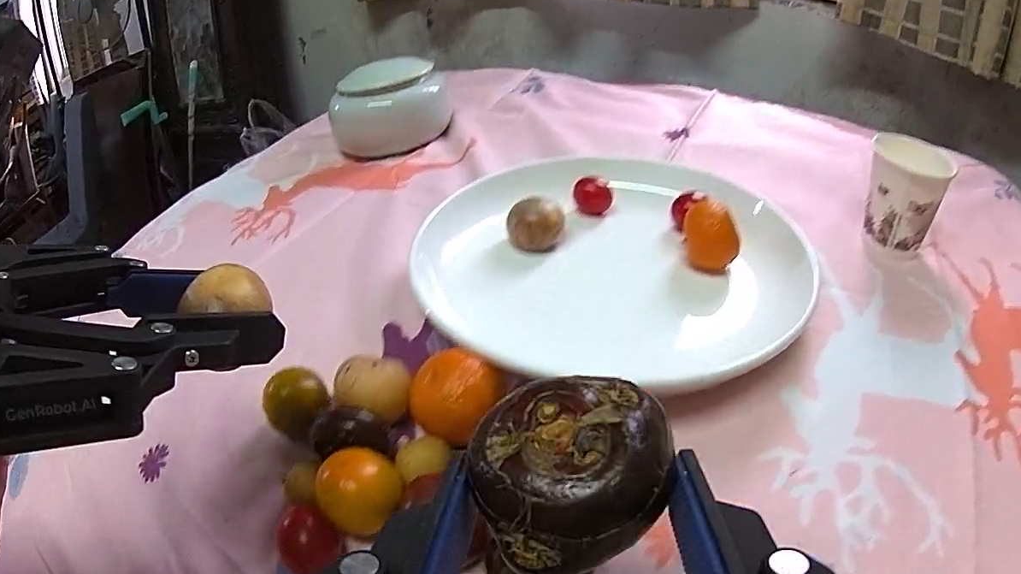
(1) What would you say the width of the dark chestnut is, in cm?
Solution: 4.2 centimeters.
(2) What is the depth value of the dark chestnut, in cm?
Solution: 10.4 centimeters.
